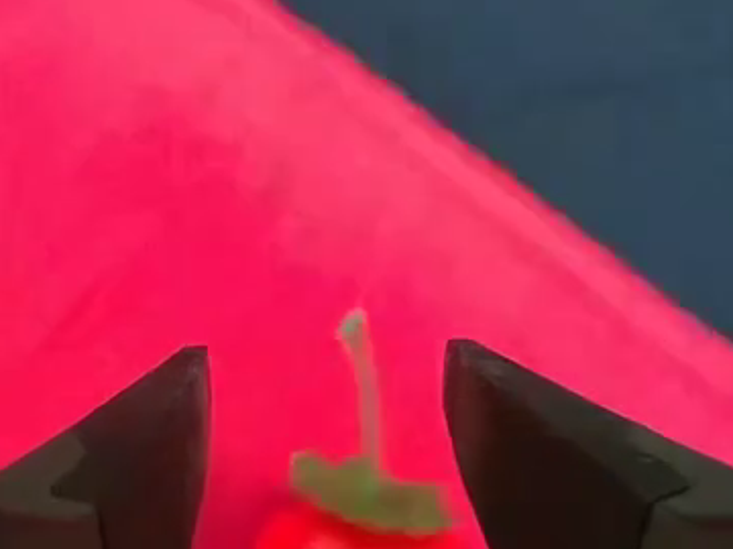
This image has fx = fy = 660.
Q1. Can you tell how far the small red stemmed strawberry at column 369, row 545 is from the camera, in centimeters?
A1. 12.3 cm

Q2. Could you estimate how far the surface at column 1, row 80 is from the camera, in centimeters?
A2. 12.0 cm

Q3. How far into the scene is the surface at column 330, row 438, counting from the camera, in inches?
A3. 5.1 in

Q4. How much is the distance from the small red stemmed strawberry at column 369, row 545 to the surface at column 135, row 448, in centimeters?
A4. 6.9 cm

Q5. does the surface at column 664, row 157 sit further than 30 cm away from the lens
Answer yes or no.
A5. No

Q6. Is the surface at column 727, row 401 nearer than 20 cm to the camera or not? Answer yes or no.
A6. Yes

